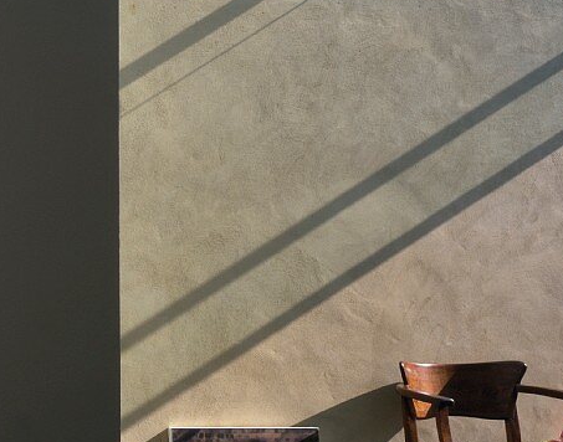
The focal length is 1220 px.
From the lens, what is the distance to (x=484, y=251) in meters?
5.70

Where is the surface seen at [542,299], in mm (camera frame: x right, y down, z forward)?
(1189, 357, 5745)

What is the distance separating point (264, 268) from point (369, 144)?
0.75 meters

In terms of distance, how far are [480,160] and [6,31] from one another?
401cm

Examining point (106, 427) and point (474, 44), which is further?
point (474, 44)

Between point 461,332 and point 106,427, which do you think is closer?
point 106,427

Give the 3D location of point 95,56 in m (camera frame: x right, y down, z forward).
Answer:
(-0.30, -0.27, 1.95)

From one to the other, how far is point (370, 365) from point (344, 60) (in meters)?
1.39

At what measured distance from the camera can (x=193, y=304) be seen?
543 centimetres

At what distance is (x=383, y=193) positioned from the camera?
5612mm

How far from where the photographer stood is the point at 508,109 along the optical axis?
5708mm

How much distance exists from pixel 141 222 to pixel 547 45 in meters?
2.06

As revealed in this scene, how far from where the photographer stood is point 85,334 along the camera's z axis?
1.95 metres

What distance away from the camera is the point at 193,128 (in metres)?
5.43

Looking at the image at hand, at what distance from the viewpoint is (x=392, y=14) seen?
5.59 meters

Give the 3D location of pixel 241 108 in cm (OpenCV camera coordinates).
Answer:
(-18, -51, 547)

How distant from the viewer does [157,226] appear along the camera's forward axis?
5.39m

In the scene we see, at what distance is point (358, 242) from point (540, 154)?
3.11 feet

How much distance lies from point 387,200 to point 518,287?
0.73 metres

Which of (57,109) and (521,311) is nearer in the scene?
(57,109)

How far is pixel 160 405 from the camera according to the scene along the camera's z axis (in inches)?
213
